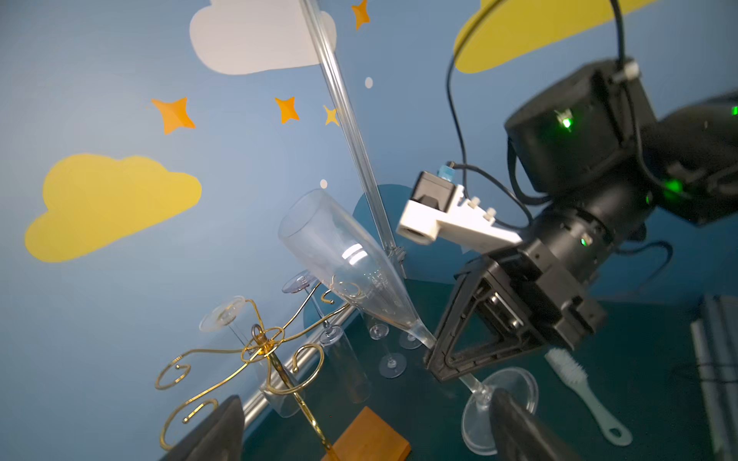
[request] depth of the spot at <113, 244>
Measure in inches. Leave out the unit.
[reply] 16.8
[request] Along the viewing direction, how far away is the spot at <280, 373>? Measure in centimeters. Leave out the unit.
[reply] 33.8
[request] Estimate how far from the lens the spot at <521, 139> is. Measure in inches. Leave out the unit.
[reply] 7.5
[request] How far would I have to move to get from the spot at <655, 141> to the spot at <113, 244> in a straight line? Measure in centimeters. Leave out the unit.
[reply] 65.6
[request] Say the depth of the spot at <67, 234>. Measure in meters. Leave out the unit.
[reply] 0.390
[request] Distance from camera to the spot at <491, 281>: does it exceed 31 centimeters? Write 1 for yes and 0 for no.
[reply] 0
